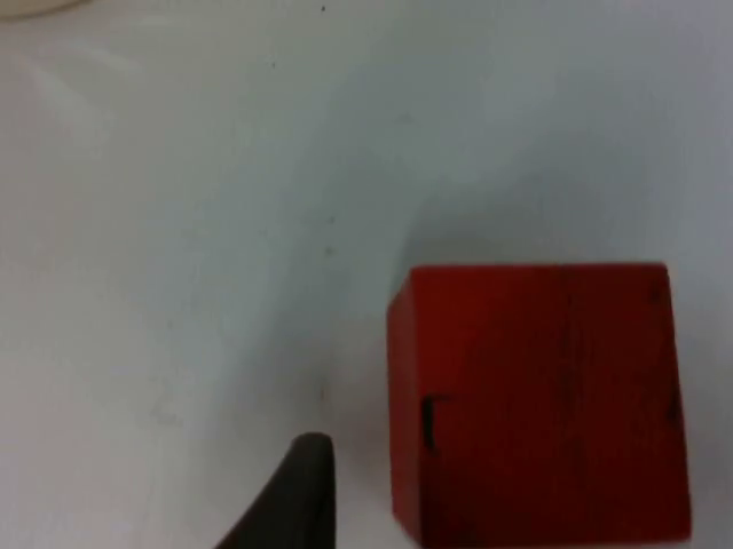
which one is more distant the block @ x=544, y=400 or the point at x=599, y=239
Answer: the point at x=599, y=239
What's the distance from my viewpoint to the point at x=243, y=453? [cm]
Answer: around 16.4 centimetres
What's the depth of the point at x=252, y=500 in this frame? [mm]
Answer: around 162 millimetres
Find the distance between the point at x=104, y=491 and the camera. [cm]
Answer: around 15.9 centimetres
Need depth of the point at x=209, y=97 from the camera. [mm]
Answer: around 182 millimetres
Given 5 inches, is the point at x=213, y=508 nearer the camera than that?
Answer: nope
